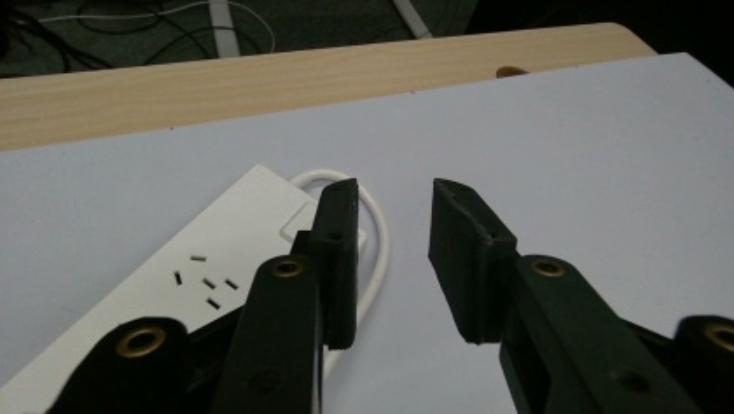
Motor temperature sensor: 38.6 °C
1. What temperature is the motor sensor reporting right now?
The motor temperature sensor reads 38.6 °C.
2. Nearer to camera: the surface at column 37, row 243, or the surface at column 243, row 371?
The surface at column 243, row 371.
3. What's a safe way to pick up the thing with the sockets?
Grip it by the sides of its casing, keeping clear of the socket holes and not pulling on the cord.
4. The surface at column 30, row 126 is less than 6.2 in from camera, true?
No.
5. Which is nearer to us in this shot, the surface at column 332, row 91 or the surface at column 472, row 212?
The surface at column 472, row 212.
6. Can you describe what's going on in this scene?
A dark gripper is held open above a pale, smooth surface on a light wooden table. A white power strip with its cord lies on the left, partly hidden by the gripper. Beyond the table's edge, some loose cables are on the dark floor.
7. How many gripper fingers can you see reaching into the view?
Two fingers
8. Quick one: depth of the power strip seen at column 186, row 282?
7.6 in.
